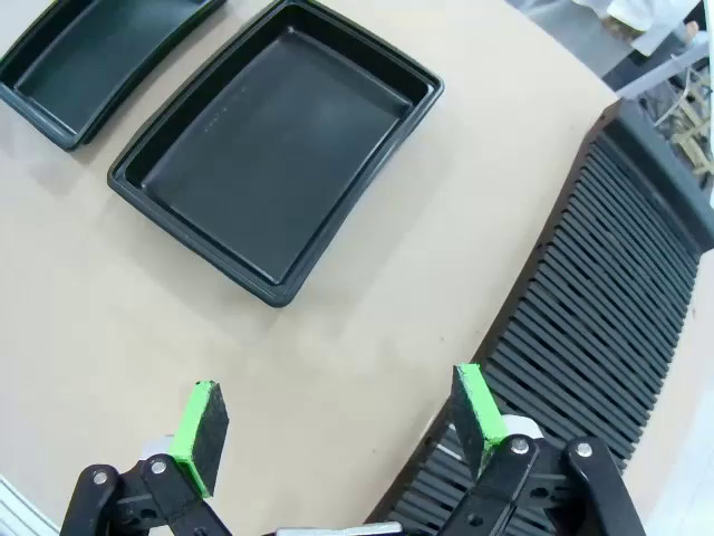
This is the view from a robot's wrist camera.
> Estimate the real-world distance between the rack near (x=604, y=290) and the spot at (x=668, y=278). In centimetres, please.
9.6
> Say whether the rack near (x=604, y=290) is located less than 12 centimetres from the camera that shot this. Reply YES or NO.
NO
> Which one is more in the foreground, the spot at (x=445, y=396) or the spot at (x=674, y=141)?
spot at (x=445, y=396)
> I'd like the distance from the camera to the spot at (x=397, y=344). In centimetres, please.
25.5
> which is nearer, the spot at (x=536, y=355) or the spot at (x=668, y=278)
spot at (x=536, y=355)
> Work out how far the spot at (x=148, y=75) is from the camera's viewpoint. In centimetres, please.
24.4
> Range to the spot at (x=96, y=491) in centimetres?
7.2
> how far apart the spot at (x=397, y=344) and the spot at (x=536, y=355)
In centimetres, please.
9.5
